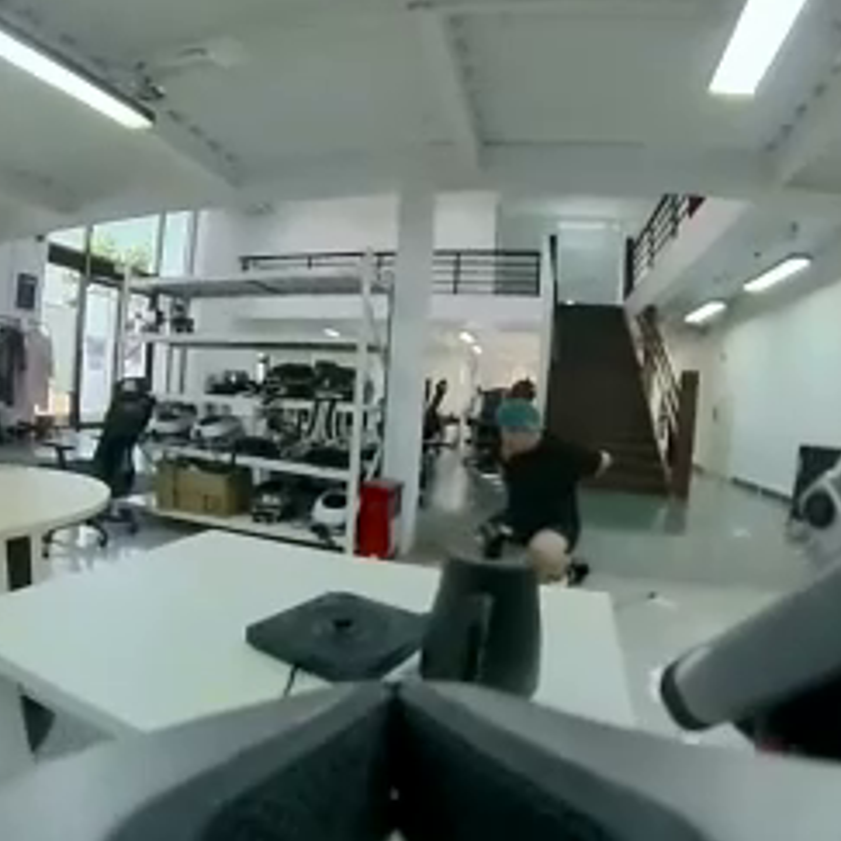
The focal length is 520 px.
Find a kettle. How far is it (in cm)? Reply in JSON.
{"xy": [486, 631], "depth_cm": 45.7}
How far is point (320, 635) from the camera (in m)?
0.585
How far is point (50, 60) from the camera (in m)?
1.820
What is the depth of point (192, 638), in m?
0.594
